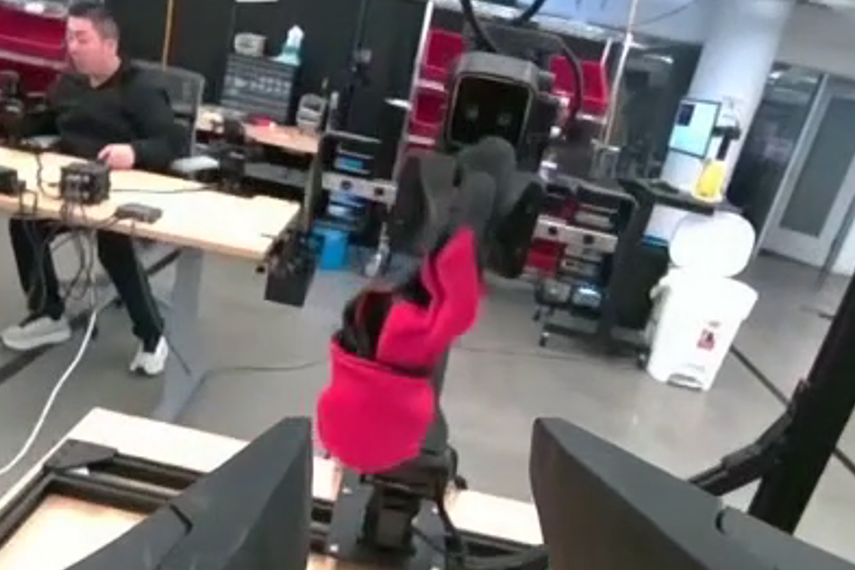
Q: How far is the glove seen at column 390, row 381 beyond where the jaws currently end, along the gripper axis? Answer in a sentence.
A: Only counting the approach direction, the glove seen at column 390, row 381 is forward of the fingertip plane by 228 millimeters.
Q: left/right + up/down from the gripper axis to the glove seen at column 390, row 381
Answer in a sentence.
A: It's 3 millimeters right and 89 millimeters down in the gripper's frame.
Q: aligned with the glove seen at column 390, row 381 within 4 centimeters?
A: No
